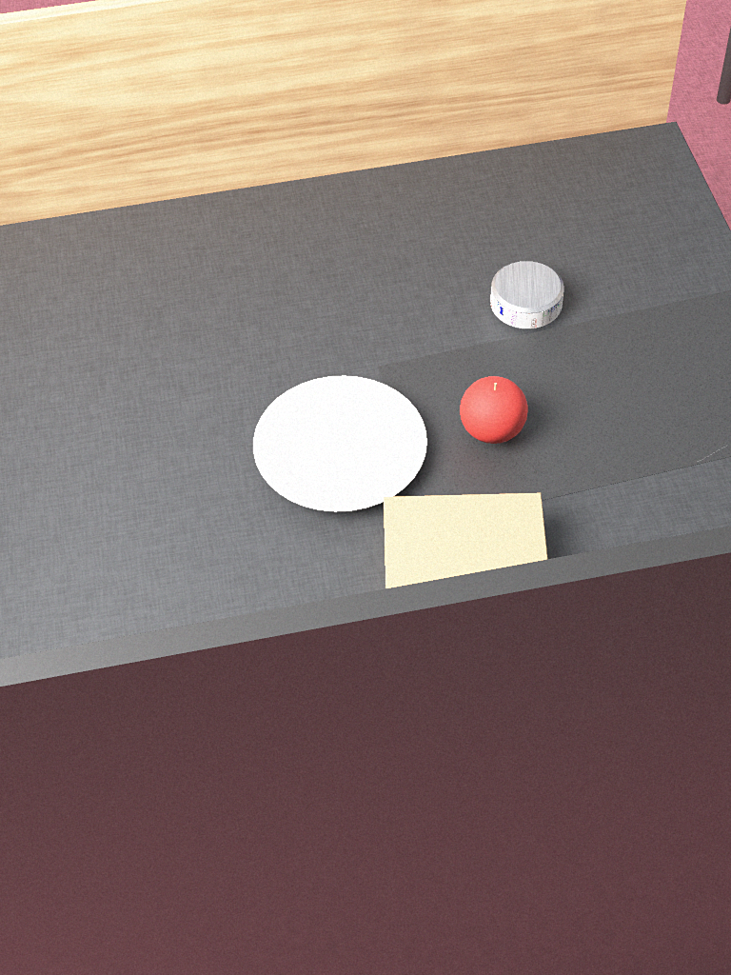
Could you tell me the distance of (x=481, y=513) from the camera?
1566mm

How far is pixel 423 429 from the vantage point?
5.496 feet

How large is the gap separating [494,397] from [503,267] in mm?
237

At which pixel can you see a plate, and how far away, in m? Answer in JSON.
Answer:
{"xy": [340, 443], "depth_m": 1.687}

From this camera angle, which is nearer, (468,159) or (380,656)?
(380,656)

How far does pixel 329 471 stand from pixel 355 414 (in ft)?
0.280

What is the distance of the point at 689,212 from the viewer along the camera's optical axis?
6.239 ft

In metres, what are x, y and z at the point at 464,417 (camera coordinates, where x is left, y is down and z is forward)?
(-0.108, -0.076, 1.656)

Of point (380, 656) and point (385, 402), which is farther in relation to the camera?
point (385, 402)

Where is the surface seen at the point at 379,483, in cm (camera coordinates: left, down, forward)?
(-1.5, -0.5, 164.6)

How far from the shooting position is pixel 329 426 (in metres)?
1.702

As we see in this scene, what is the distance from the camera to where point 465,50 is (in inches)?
75.52

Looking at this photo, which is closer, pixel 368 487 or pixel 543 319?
pixel 368 487

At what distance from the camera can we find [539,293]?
69.90 inches

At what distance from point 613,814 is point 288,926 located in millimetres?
301

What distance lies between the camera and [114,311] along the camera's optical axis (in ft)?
5.983

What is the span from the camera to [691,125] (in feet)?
9.962

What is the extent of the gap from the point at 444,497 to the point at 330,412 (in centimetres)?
20.4
